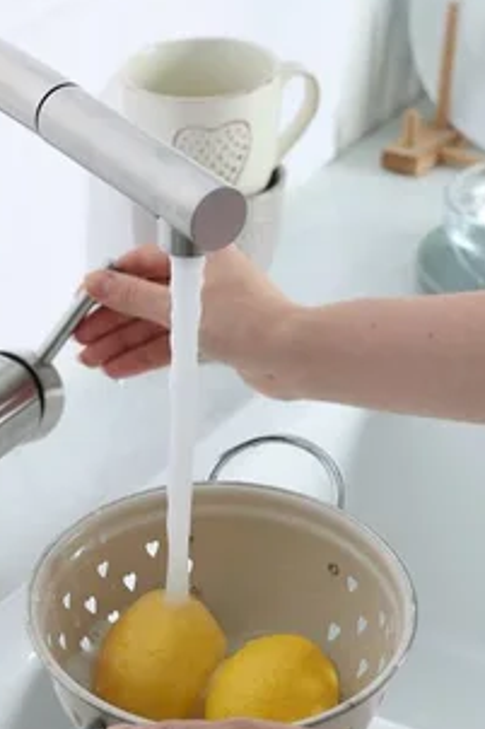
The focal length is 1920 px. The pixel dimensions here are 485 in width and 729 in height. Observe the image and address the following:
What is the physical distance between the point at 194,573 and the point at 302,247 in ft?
1.96

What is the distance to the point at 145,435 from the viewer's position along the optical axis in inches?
45.6

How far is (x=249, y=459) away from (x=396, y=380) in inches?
8.0

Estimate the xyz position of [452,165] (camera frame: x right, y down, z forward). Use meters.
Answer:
(0.17, -0.16, 1.58)

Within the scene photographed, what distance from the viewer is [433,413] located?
941mm

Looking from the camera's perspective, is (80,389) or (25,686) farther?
(80,389)

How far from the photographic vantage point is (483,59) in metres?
1.57

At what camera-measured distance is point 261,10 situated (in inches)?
53.8

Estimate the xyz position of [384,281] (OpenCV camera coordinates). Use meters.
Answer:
(0.10, -0.06, 1.37)

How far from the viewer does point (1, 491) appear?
3.59ft

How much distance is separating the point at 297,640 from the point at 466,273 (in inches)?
24.0

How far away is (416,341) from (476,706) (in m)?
0.37

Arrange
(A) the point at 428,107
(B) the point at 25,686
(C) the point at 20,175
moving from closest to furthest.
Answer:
(B) the point at 25,686 → (C) the point at 20,175 → (A) the point at 428,107

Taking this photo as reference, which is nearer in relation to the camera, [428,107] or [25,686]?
[25,686]

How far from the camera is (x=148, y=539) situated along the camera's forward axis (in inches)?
32.6

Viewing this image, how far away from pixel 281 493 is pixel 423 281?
0.55 meters

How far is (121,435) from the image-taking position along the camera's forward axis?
1.16 m

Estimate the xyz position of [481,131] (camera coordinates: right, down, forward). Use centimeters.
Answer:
(19, -19, 157)

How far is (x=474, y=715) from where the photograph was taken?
1.22 m

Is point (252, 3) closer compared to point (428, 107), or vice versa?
point (252, 3)

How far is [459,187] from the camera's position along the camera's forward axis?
4.68 ft

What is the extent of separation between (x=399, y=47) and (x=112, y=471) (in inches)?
26.1

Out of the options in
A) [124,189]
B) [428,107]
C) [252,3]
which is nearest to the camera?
[124,189]
